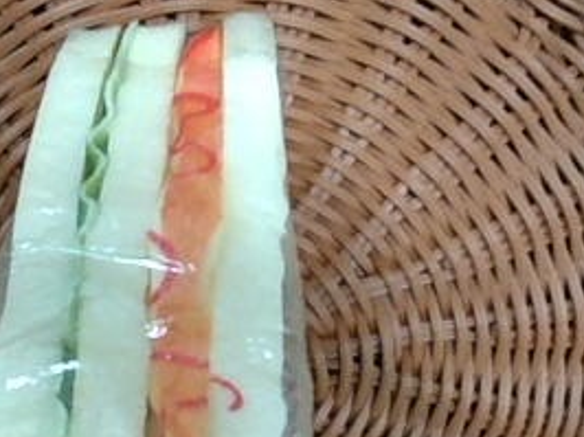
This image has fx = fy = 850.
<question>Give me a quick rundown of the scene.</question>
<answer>A layered sandwich with pale bread, a green layer and an orange-red filling sits on the left. Behind and beside it is woven wicker that fans out across the rest of the view.</answer>
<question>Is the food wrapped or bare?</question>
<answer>It's wrapped in clear, shiny plastic.</answer>
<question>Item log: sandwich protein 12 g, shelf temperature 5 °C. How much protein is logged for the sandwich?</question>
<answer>The log gives 12 g of protein.</answer>
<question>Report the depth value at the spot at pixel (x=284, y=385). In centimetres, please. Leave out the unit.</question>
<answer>14.0</answer>
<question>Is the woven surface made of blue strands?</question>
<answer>No, the woven strands are tan-brown.</answer>
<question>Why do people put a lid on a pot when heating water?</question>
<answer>A lid keeps heat in, so the water boils faster.</answer>
